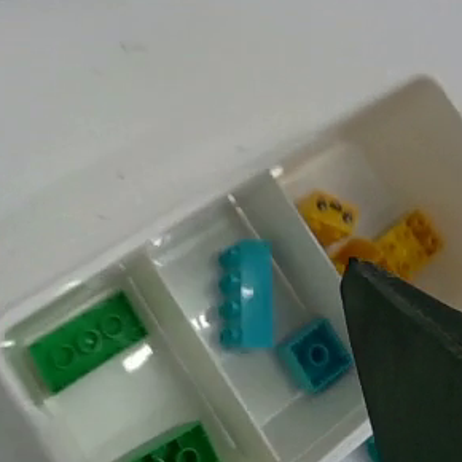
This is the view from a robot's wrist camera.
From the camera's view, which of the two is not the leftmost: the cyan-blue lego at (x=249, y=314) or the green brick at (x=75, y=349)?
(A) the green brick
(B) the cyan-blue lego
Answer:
(B)
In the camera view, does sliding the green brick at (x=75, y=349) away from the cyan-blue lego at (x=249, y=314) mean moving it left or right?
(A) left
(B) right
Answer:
(A)
